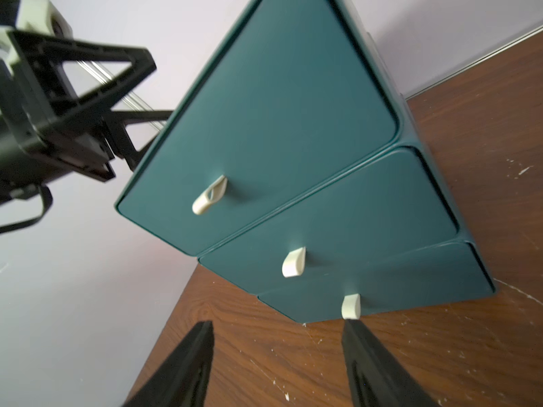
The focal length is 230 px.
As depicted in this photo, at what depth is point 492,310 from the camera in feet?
0.538

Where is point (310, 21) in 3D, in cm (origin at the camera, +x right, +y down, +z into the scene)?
(1.4, -6.0, 8.2)

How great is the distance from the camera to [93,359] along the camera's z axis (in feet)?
1.665

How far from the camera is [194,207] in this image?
0.128 metres

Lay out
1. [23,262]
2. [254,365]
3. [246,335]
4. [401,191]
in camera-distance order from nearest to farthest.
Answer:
[401,191]
[254,365]
[246,335]
[23,262]

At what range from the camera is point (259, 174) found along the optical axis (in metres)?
0.130

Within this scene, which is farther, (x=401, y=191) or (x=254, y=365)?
(x=254, y=365)

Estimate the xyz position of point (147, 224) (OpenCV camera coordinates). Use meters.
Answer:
(-0.098, 0.015, 0.178)

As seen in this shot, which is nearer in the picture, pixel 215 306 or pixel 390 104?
pixel 390 104

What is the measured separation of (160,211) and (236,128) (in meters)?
0.093

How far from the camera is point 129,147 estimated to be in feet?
0.797

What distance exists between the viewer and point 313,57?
8.9 centimetres

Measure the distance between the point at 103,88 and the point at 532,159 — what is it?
1.143ft

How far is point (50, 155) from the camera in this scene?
0.161 m

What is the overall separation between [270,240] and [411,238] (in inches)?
3.53

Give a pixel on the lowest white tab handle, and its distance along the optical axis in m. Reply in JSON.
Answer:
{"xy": [351, 306], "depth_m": 0.189}

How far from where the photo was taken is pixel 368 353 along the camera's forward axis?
0.073 meters

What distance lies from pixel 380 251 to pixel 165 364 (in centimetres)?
13.6
